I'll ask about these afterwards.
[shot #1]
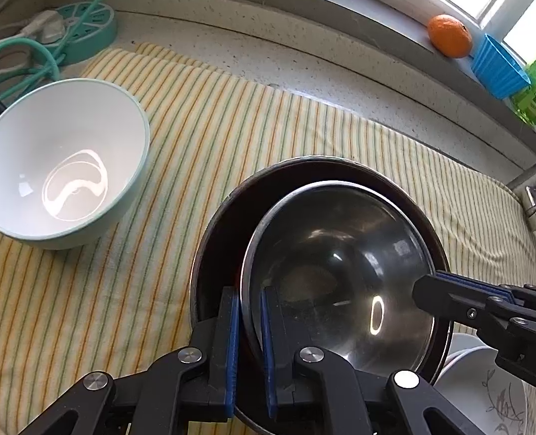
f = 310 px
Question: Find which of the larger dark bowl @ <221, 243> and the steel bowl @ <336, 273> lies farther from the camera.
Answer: The steel bowl

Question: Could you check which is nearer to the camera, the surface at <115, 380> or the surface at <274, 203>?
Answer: The surface at <115, 380>

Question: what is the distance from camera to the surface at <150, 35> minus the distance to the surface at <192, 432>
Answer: 17.3cm

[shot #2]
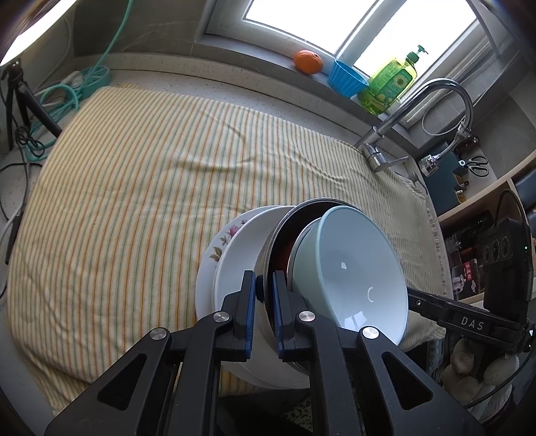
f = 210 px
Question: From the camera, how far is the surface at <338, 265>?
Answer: 13.8cm

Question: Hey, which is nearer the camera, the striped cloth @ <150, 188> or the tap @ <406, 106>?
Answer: The striped cloth

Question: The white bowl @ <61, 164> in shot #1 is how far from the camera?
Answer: 16.0cm

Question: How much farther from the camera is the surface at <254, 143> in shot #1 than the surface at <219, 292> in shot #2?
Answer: 9.7cm

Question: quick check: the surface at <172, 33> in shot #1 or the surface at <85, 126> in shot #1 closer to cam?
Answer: The surface at <85, 126> in shot #1

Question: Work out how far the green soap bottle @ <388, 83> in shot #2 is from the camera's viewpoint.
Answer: 39.2cm

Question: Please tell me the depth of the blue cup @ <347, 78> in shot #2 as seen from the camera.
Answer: 38.9cm

